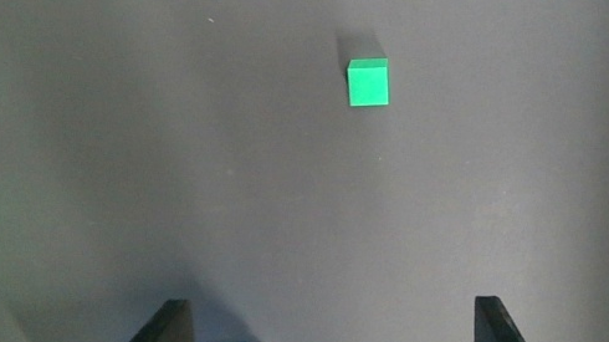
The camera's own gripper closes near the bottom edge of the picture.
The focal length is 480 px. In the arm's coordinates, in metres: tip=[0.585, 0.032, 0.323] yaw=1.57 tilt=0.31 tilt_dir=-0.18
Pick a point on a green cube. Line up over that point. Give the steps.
Green cube: at (368, 73)
Going straight down, the gripper lands at: (371, 90)
Offset right in the picture ≈ -0.002 m
Offset up in the picture ≈ 0.016 m
Picture right, in the arm's axes = (cos(yaw), sin(yaw)) = (cos(1.57), sin(1.57)) = (0.001, 1.000)
Picture up, in the arm's axes = (-sin(yaw), cos(yaw)) = (-1.000, 0.001)
Move = offset right × picture right + offset up × picture up = -0.002 × (0.001, 1.000) + 0.016 × (-1.000, 0.001) = (-0.016, -0.002) m
Goal = tip + move = (0.585, 0.032) + (-0.016, -0.002) = (0.569, 0.030) m
Distance to move = √((-0.016)² + (-0.002)²) = 0.016 m
Lined up already (within 0.02 m)? 0.016 < 0.02, so yes
